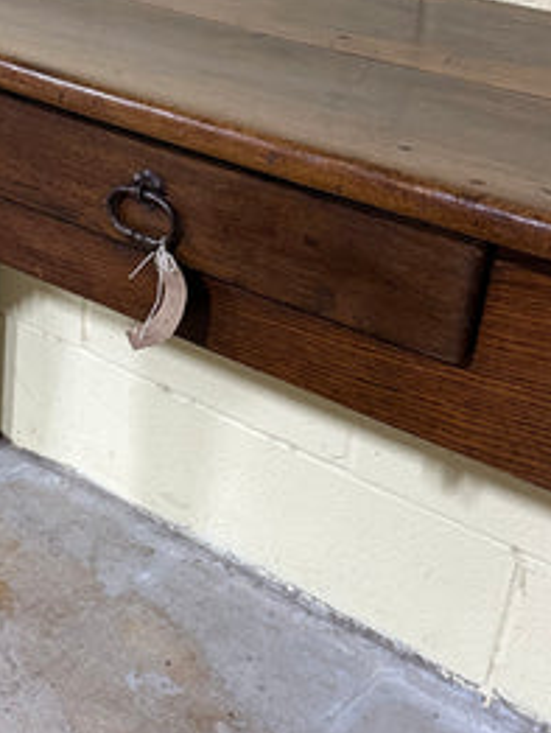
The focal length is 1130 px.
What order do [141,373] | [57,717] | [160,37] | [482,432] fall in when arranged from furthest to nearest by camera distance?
[141,373]
[57,717]
[160,37]
[482,432]

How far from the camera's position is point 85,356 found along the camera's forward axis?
66.1 inches

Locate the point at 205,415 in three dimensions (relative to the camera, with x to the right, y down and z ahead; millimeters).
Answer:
(-99, 69, 1581)

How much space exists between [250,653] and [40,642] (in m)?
0.28

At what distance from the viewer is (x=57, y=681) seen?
4.56 feet

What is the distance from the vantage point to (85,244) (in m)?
0.87

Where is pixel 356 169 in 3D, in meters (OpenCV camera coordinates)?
(0.05, -0.12, 0.69)

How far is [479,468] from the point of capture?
53.7 inches

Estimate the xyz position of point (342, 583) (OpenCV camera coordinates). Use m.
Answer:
(0.09, 0.29, 1.53)

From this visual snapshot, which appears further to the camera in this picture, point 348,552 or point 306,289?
point 348,552

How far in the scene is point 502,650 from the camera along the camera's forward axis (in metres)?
1.42

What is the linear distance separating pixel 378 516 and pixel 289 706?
0.27 meters

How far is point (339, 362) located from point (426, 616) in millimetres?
764

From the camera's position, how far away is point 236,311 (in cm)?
83

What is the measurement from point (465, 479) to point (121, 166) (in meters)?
0.70

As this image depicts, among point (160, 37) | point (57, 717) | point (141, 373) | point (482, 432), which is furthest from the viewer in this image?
point (141, 373)

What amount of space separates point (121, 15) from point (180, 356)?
66cm

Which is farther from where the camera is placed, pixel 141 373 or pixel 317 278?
pixel 141 373

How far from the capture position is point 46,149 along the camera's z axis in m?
0.86

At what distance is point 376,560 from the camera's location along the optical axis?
1.49 metres

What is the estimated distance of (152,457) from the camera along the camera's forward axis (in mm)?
1670

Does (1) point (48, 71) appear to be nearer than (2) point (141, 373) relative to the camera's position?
Yes

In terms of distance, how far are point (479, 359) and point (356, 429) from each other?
710 mm
